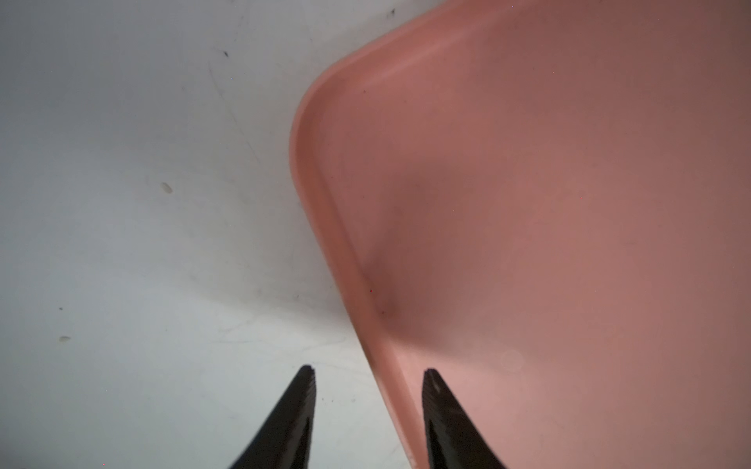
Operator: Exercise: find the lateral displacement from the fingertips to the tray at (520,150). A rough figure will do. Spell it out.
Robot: six centimetres right
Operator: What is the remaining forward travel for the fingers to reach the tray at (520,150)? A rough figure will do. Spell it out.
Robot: four centimetres
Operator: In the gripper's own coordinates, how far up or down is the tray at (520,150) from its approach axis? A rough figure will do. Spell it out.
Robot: seven centimetres up
